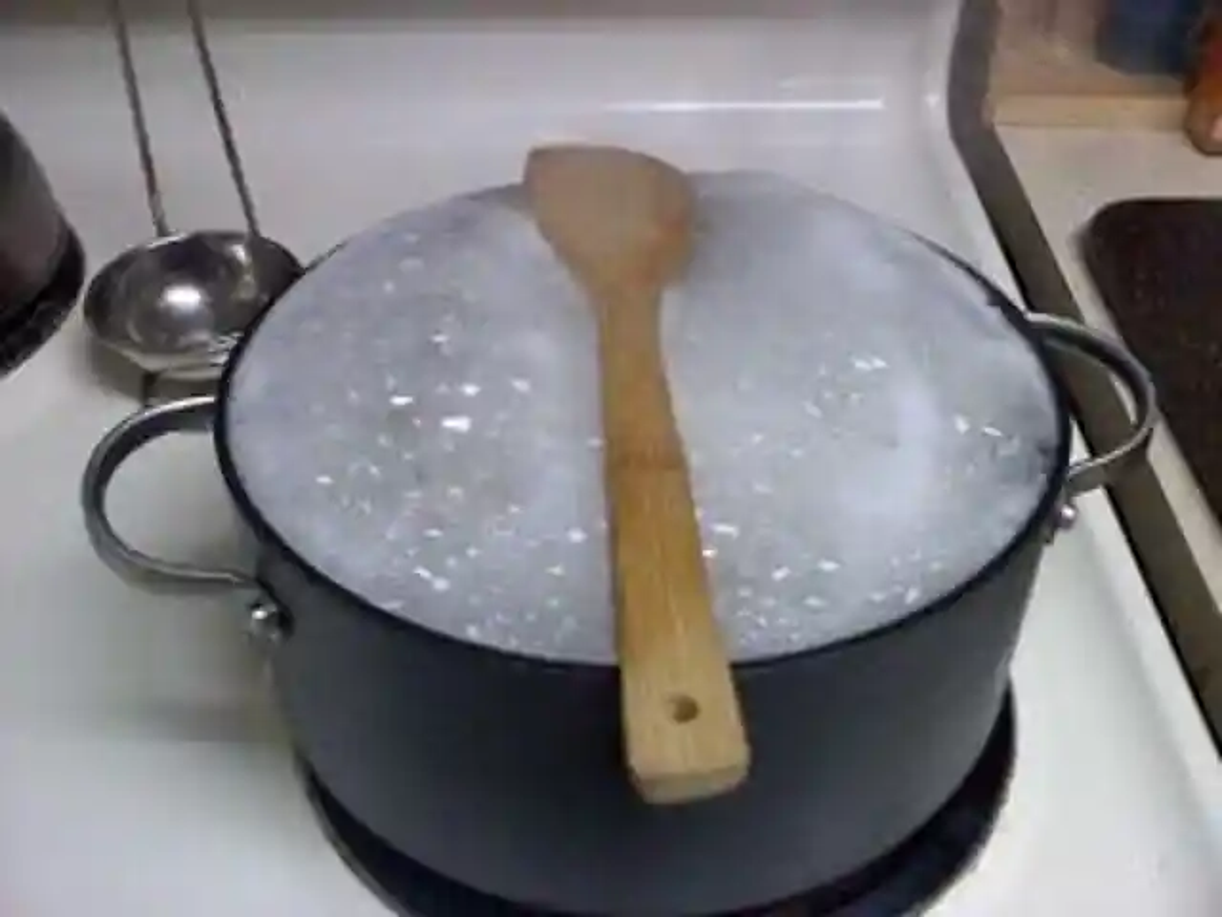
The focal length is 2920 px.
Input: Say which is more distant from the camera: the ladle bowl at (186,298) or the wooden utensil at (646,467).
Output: The ladle bowl
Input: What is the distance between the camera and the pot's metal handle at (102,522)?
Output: 87.6 cm
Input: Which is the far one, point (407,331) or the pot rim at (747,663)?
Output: Point (407,331)
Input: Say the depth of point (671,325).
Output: 91.6 cm
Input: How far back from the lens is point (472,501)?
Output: 85.4 cm
